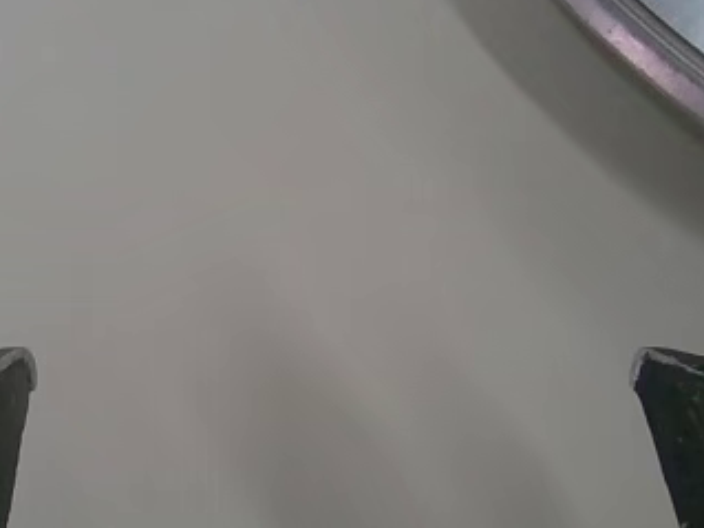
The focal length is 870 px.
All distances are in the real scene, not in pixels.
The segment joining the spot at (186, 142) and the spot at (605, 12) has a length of 8.1 centimetres.
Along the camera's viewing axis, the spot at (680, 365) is 9.6 centimetres out.
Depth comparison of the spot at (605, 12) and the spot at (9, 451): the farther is the spot at (605, 12).
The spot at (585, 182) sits 15.8 centimetres from the camera.
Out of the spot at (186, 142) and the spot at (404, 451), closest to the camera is the spot at (404, 451).
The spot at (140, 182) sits 17.3 centimetres from the camera.
